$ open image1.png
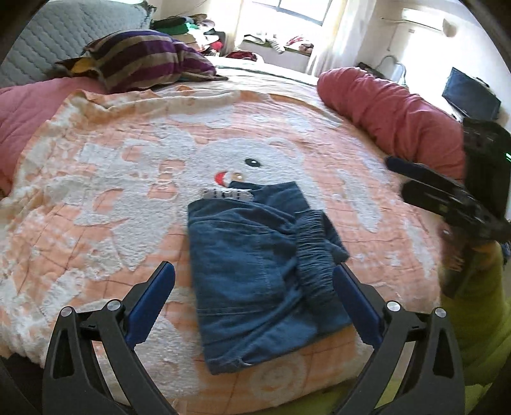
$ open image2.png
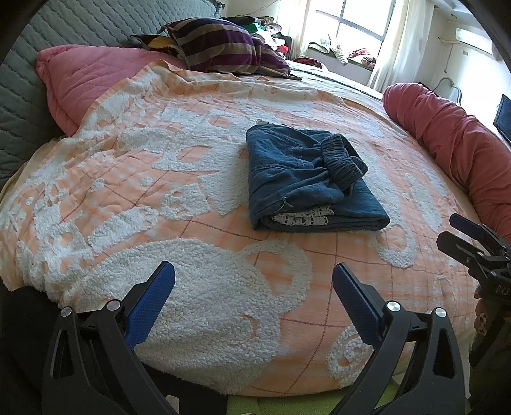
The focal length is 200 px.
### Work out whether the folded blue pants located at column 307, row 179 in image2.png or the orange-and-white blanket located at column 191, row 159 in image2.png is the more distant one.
orange-and-white blanket

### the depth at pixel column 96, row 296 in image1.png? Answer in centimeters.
15.3

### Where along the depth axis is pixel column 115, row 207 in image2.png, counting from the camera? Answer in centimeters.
18.9

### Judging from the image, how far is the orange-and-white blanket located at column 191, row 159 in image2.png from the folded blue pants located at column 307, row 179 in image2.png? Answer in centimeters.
17.6

